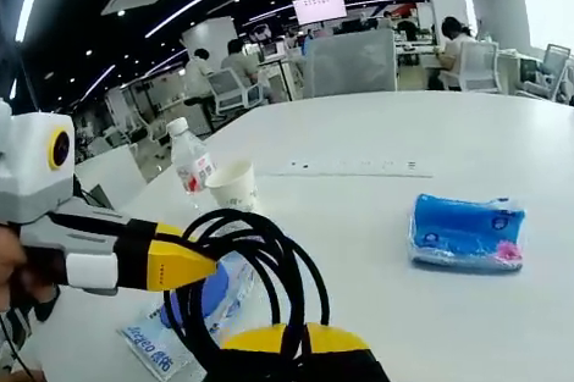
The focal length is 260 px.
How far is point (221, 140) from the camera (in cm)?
81.9
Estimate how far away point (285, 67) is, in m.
3.317
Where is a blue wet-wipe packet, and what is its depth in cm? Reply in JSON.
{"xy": [462, 234], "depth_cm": 23.2}
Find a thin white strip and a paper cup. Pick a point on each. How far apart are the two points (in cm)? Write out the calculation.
Thin white strip: pixel (155, 28), depth: about 369.6 cm
Paper cup: pixel (232, 183), depth: about 35.6 cm
Offset in the image plane: about 437.8 cm
Depth offset = 369.6 - 35.6 = 334.0 cm
Straight-line distance = sqrt(offset in the image plane^2 + depth offset^2) = sqrt(437.8^2 + 334.0^2) = 550.7 cm
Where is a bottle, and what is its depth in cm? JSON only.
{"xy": [191, 159], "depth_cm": 37.7}
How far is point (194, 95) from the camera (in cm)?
323.7
